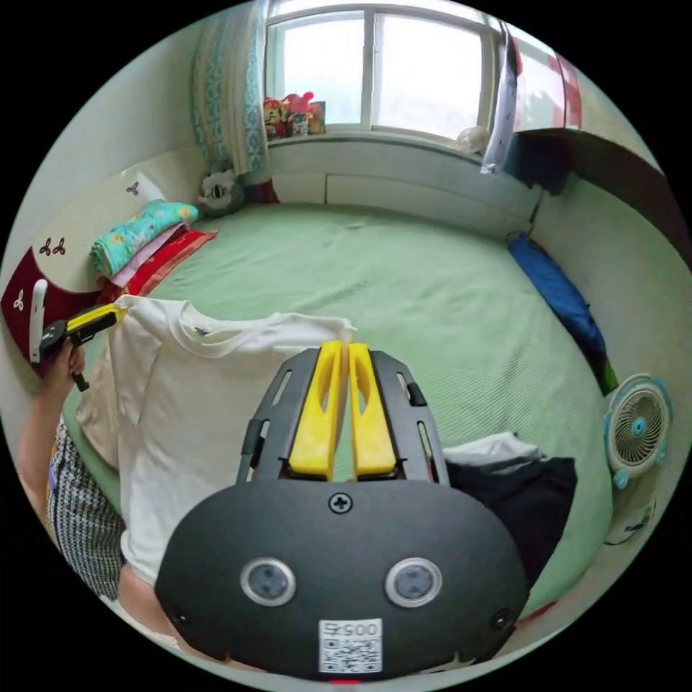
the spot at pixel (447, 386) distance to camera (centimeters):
33.4
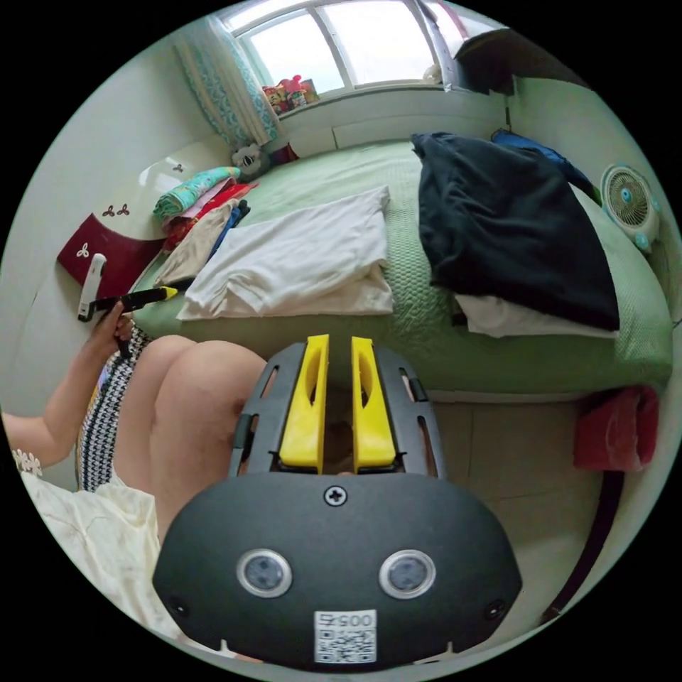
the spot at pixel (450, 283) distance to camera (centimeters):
15.6
